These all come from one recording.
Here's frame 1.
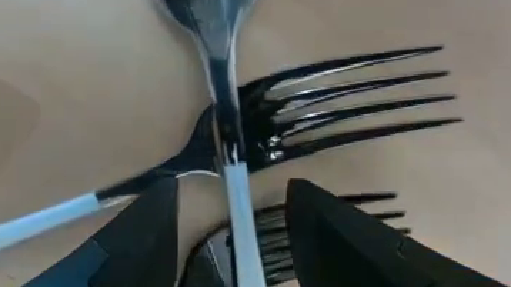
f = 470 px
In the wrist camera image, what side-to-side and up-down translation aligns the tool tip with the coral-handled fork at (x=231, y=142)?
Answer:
Left by 0.003 m, up by 0.014 m.
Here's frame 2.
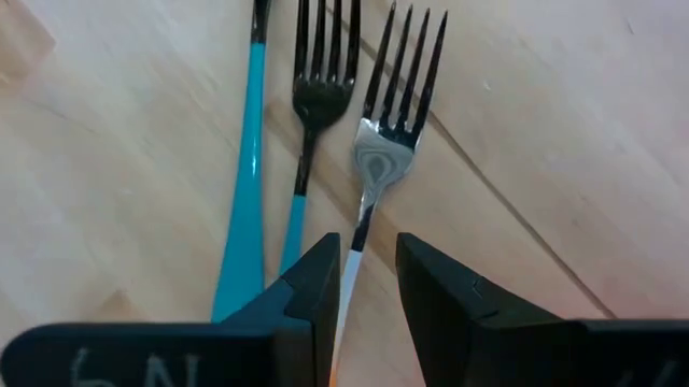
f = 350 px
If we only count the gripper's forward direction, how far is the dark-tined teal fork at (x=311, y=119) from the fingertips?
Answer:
0.035 m.
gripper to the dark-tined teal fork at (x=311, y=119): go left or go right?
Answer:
Left.
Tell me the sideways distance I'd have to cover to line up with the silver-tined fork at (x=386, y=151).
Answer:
Right by 0.005 m.
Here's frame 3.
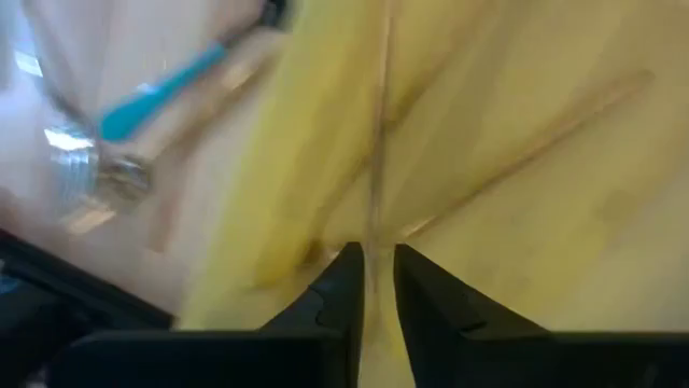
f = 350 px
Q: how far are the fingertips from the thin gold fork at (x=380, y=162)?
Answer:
0.097 m.
